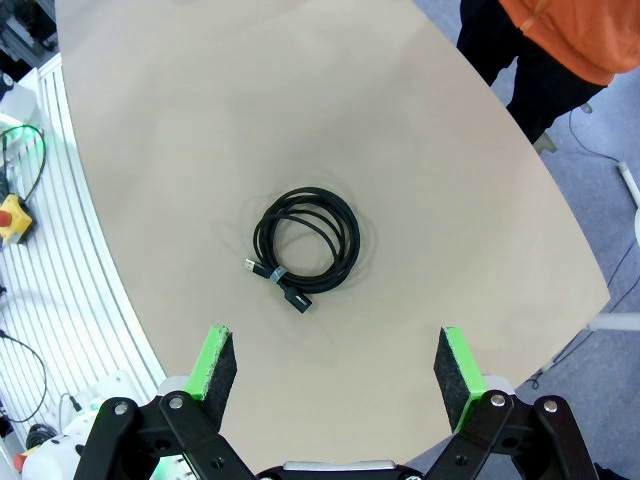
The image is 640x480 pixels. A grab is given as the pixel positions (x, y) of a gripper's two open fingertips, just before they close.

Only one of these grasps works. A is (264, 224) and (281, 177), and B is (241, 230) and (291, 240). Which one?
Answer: B

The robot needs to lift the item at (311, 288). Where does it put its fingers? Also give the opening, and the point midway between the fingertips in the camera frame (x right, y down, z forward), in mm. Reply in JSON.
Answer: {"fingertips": [[311, 242], [362, 221]], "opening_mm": 66, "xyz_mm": [19, -19, 443]}

